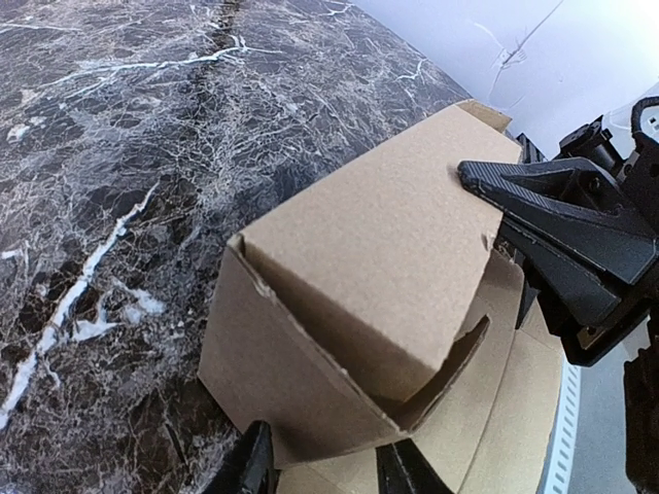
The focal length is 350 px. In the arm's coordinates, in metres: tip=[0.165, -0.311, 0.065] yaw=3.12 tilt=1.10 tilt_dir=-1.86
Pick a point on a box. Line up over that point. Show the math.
Box: pixel (340, 337)
Where the gripper would land: (329, 435)
Error right in the image ≈ -0.017 m, ignoring height (the point only appears right of the landing spot because of the viewpoint)
Error up in the image ≈ 0.016 m
Image right, in the arm's axes = (cos(yaw), sin(yaw)) = (cos(3.12), sin(3.12)) = (-1.000, 0.022)
Image up, in the arm's axes = (-sin(yaw), cos(yaw)) = (-0.022, -1.000)
Move = error right × image right + error up × image up = -0.017 × (-1.000, 0.022) + 0.016 × (-0.022, -1.000) = (0.017, -0.016) m
New position = tip + move = (0.165, -0.311) + (0.017, -0.016) = (0.182, -0.327) m
Distance to move = √(0.017² + (-0.016)²) = 0.023 m
Lined up already (within 0.02 m)? 0.023 ≥ 0.02, so no
